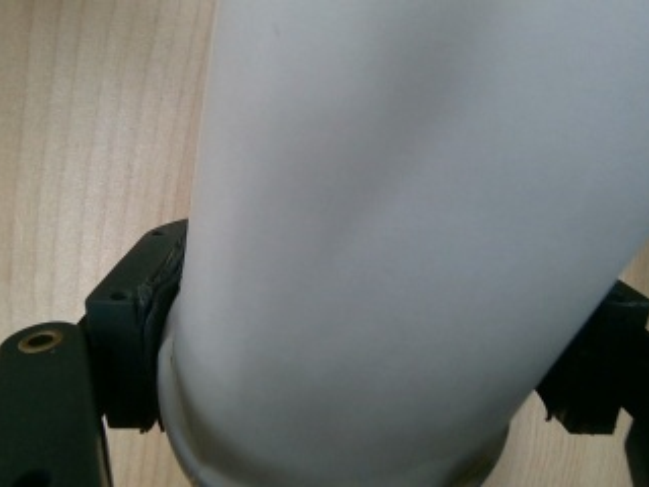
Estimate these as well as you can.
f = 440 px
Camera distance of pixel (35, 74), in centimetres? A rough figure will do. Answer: It's 13 centimetres away.
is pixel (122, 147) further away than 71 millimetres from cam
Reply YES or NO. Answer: YES
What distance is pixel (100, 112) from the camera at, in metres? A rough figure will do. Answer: I'd estimate 0.13 metres.
